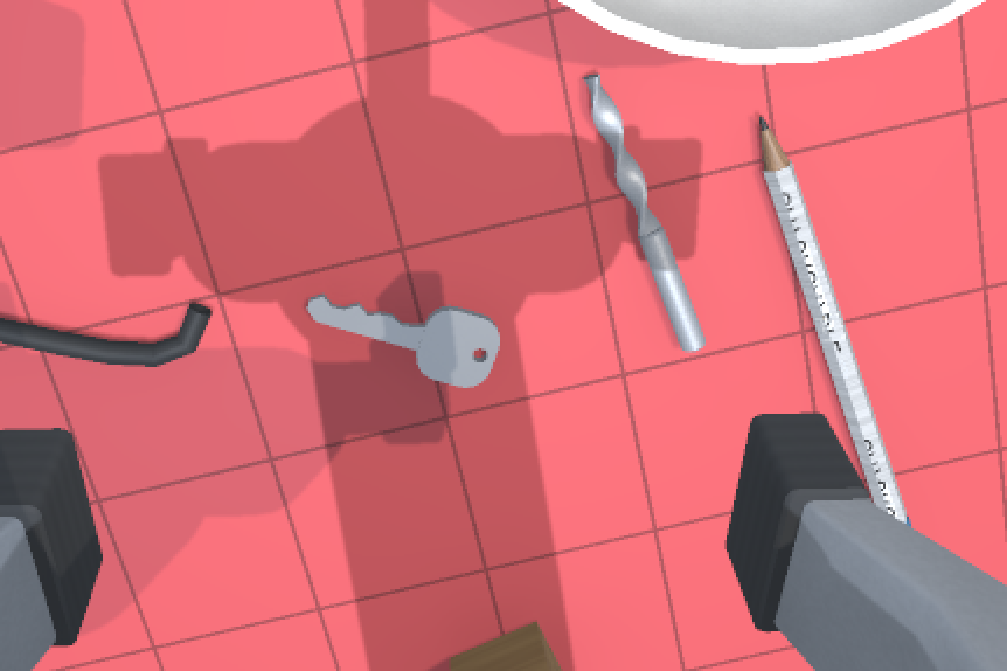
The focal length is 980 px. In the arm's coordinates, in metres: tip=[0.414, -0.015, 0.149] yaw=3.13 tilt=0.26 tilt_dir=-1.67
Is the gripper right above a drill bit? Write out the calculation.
Drill bit: pixel (646, 223)
Going straight down, the gripper lands at: (396, 248)
Gap right in the image ≈ 0.064 m
Gap up in the image ≈ 0.007 m
Image right, in the arm's axes = (cos(yaw), sin(yaw)) = (cos(3.13), sin(3.13)) = (-1.000, 0.012)
Image up, in the arm's axes = (-sin(yaw), cos(yaw)) = (-0.012, -1.000)
Move = gap right × image right + gap up × image up = 0.064 × (-1.000, 0.012) + 0.007 × (-0.012, -1.000) = (-0.064, -0.006) m
New position = tip + move = (0.414, -0.015) + (-0.064, -0.006) = (0.350, -0.021) m
Distance to move = √((-0.064)² + (-0.006)²) = 0.064 m
Lined up (within 0.02 m)? 0.064 ≥ 0.02, so no
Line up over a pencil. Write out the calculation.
Pencil: pixel (830, 323)
Going straight down, the gripper lands at: (396, 248)
Gap right in the image ≈ 0.113 m
Gap up in the image ≈ -0.022 m
Image right, in the arm's axes = (cos(yaw), sin(yaw)) = (cos(3.13), sin(3.13)) = (-1.000, 0.012)
Image up, in the arm's axes = (-sin(yaw), cos(yaw)) = (-0.012, -1.000)
Move = gap right × image right + gap up × image up = 0.113 × (-1.000, 0.012) + (-0.022) × (-0.012, -1.000) = (-0.113, 0.023) m
New position = tip + move = (0.414, -0.015) + (-0.113, 0.023) = (0.301, 0.008) m
Distance to move = √((-0.113)² + 0.023²) = 0.115 m
Already lined up (within 0.02 m)? 0.115 ≥ 0.02, so no
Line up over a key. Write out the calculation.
Key: pixel (431, 340)
Going straight down, the gripper lands at: (396, 248)
Gap right in the image ≈ 0.009 m
Gap up in the image ≈ -0.024 m
Image right, in the arm's axes = (cos(yaw), sin(yaw)) = (cos(3.13), sin(3.13)) = (-1.000, 0.012)
Image up, in the arm's axes = (-sin(yaw), cos(yaw)) = (-0.012, -1.000)
Move = gap right × image right + gap up × image up = 0.009 × (-1.000, 0.012) + (-0.024) × (-0.012, -1.000) = (-0.009, 0.024) m
New position = tip + move = (0.414, -0.015) + (-0.009, 0.024) = (0.405, 0.009) m
Distance to move = √((-0.009)² + 0.024²) = 0.026 m
Already lined up (within 0.02 m)? 0.026 ≥ 0.02, so no
